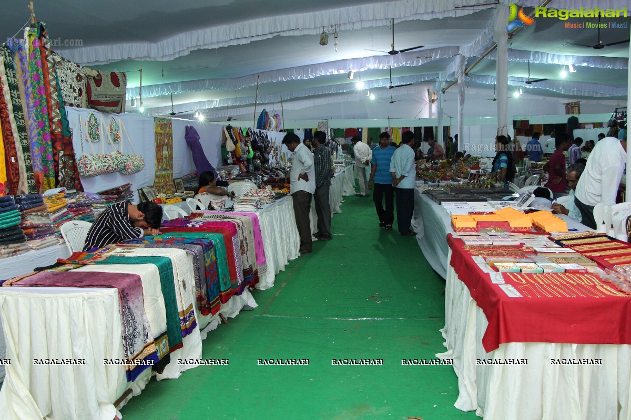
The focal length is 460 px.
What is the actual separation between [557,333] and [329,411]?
115 cm

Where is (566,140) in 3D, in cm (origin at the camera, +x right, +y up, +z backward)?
(340, 94, -630)

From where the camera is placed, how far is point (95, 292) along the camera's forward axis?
209 centimetres

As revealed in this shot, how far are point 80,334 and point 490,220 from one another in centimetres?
280

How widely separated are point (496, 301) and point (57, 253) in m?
2.88

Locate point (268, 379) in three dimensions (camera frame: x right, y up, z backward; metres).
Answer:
(-0.27, -0.99, -2.70)

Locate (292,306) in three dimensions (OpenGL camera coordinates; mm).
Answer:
(-196, -830, -3971)

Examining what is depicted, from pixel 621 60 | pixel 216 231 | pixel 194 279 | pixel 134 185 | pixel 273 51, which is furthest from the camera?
pixel 621 60

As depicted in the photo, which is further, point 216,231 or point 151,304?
point 216,231

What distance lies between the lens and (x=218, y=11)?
6902mm

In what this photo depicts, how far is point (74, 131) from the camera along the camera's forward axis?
3.87 meters

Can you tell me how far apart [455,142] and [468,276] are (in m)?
14.1

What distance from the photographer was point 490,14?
8.40m

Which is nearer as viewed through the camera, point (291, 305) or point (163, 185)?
point (291, 305)

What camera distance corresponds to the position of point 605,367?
1977 mm

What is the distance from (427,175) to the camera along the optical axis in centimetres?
811

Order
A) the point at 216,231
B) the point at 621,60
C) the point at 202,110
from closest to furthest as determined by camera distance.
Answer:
the point at 216,231 < the point at 621,60 < the point at 202,110

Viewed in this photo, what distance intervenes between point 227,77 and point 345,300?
10.2m

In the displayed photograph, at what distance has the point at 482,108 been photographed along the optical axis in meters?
19.7

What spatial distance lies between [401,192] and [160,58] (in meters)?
4.96

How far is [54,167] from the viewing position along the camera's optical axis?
3.63 m

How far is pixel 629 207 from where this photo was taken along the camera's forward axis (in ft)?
11.0

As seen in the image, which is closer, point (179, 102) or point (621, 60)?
point (621, 60)
